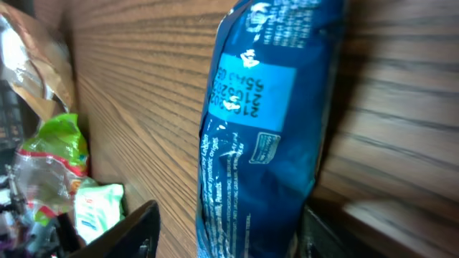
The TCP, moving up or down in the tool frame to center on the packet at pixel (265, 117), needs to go 4.6 centimetres up.
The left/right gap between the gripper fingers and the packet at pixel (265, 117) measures 1.1 centimetres to the right.
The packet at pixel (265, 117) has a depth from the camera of 6.7 centimetres.
